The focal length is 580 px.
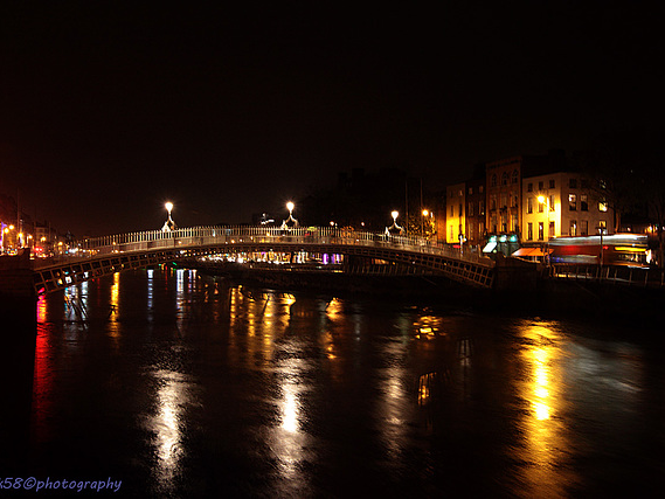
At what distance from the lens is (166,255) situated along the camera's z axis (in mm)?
39261

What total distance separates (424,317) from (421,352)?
43.6ft

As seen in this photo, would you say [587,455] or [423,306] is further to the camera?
[423,306]

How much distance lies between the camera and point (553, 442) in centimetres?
1353

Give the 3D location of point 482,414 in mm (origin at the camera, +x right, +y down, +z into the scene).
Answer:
(4093, 4510, 15917)

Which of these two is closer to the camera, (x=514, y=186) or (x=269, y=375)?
(x=269, y=375)

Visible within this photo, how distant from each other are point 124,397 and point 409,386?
29.7 ft

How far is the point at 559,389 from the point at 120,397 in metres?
13.8

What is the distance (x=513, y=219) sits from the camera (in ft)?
222

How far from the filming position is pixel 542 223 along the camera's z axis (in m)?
63.3

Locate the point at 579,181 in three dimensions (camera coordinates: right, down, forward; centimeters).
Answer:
(2582, -709, 6091)

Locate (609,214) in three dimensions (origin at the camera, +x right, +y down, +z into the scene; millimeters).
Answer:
(29882, -3777, 62751)

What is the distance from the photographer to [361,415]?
15.7 metres

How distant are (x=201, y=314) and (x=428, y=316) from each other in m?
16.0

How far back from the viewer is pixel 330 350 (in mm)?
26687

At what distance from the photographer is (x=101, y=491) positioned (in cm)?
1066

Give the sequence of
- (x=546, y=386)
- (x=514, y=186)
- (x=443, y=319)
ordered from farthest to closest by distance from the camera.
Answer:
(x=514, y=186) → (x=443, y=319) → (x=546, y=386)

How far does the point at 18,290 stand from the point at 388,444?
24594 mm

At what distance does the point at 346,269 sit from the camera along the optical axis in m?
75.8

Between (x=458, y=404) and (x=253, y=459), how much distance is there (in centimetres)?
705

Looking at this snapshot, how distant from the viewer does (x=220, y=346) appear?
27568 mm

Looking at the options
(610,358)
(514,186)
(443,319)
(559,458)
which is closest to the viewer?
(559,458)
